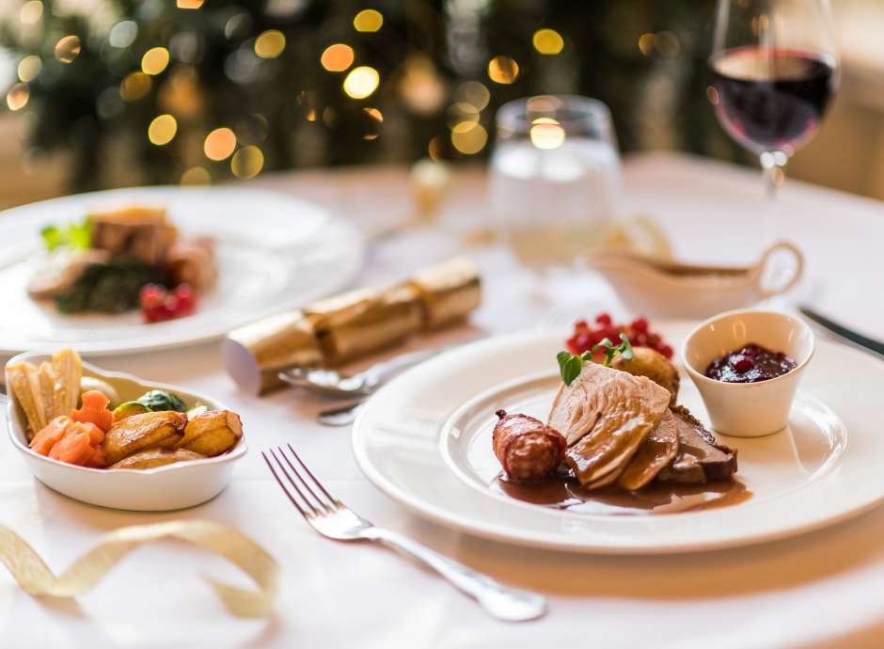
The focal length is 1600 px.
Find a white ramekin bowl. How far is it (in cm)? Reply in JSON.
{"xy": [128, 481], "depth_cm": 81.8}
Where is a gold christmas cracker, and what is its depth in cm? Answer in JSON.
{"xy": [350, 324], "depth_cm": 103.4}
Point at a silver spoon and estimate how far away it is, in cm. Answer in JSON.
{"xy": [358, 379], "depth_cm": 99.4}
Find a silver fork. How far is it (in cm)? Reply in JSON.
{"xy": [362, 529], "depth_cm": 81.2}
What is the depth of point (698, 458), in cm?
82.6
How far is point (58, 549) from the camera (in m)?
0.81
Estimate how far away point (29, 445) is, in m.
0.86
